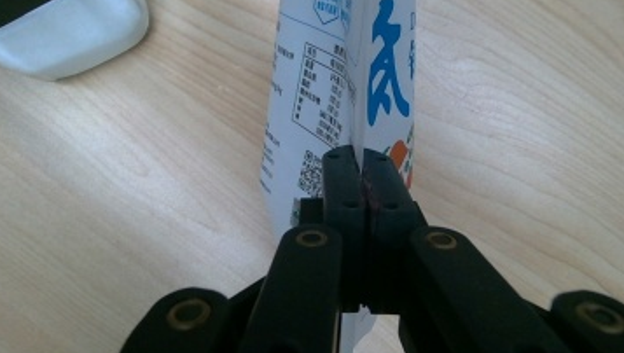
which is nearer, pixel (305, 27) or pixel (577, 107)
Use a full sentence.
Of pixel (305, 27) and pixel (577, 107), the shallower in depth is pixel (305, 27).
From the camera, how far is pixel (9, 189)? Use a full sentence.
Relative to the camera, pixel (9, 189) sits at a depth of 209 mm.
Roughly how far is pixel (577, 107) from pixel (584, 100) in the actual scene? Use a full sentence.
The straight-line distance between pixel (577, 107) and pixel (584, 100) is 6 mm.
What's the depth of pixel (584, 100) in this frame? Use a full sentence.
The camera is separated from pixel (584, 100) by 206 mm.
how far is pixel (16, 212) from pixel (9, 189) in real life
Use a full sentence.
The distance from pixel (9, 189) to pixel (16, 212) is 13 mm.
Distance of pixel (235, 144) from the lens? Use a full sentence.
The depth of pixel (235, 144) is 208 mm.
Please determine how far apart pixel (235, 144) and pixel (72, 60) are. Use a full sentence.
The segment joining pixel (235, 144) and pixel (72, 60) has a length of 86 mm.
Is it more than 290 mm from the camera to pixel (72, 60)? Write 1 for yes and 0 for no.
0
